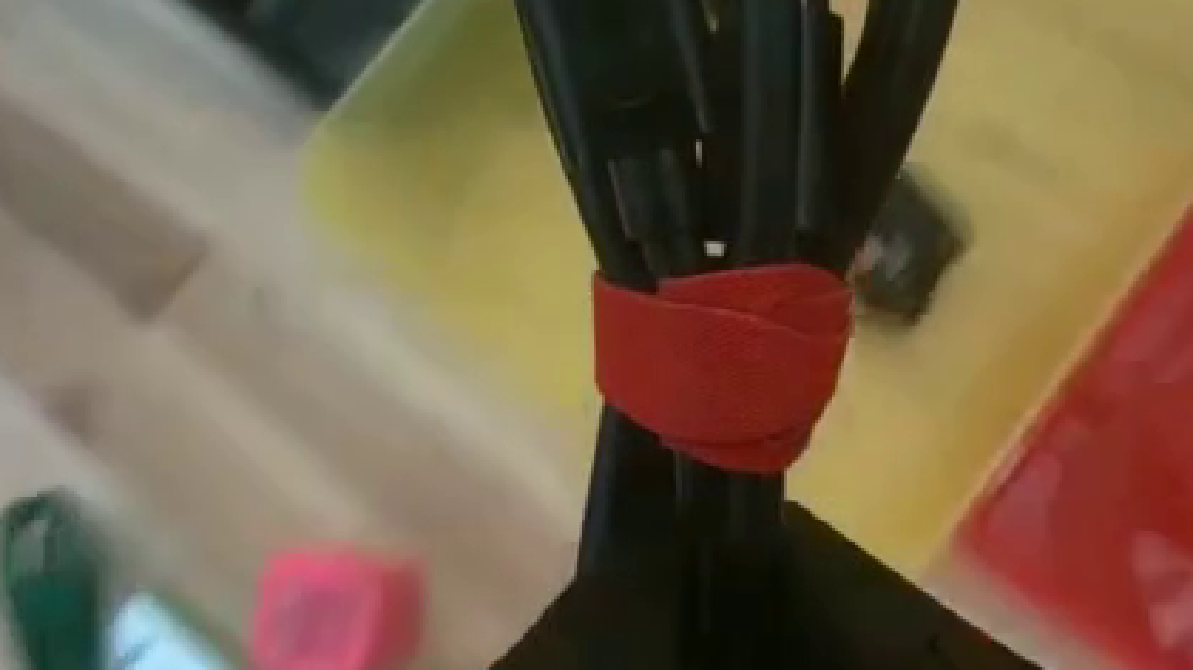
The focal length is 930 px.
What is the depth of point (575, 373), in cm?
28.8
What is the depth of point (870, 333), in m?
0.277
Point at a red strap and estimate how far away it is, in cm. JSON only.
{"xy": [720, 347], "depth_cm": 8.4}
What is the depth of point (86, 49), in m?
0.334
